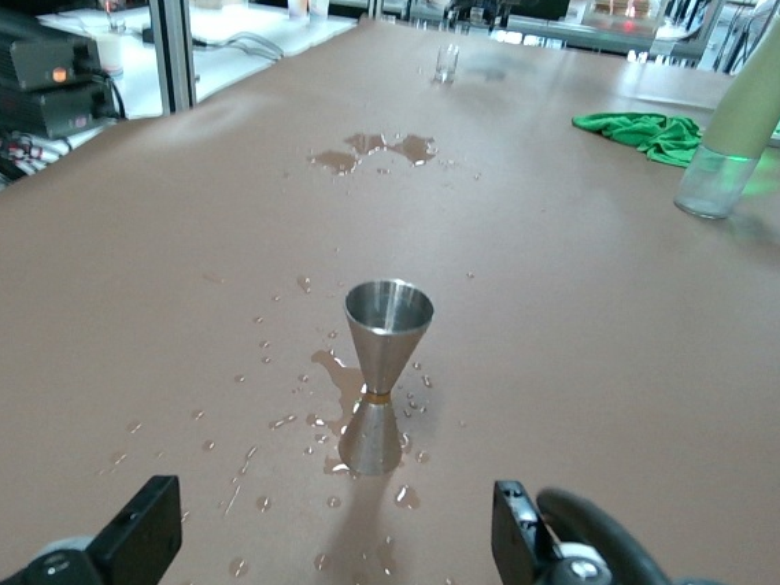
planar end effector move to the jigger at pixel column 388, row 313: right: 0.020 metres / up: 0.047 metres
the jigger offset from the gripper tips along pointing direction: 0.132 metres
